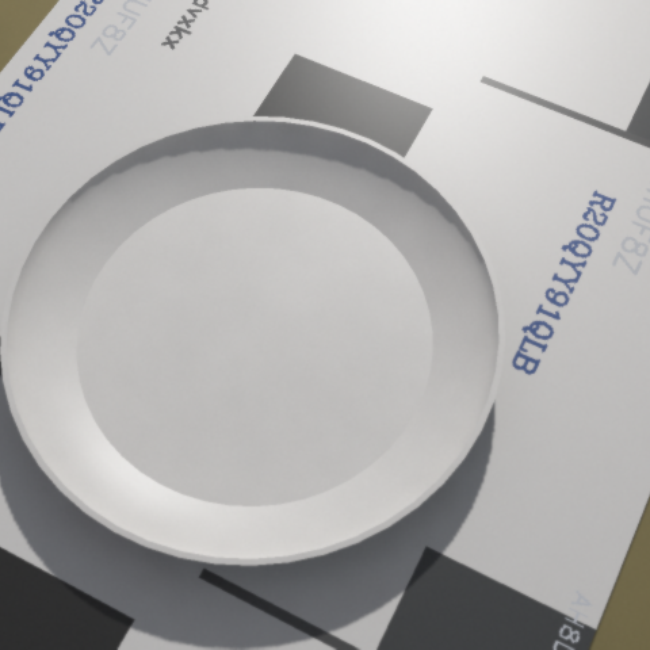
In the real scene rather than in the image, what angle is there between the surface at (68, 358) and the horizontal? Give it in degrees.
22
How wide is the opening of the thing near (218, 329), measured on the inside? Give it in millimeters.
186
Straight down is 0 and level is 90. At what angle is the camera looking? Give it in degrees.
27
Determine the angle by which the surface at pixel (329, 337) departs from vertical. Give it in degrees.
90
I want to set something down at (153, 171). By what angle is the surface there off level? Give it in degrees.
31
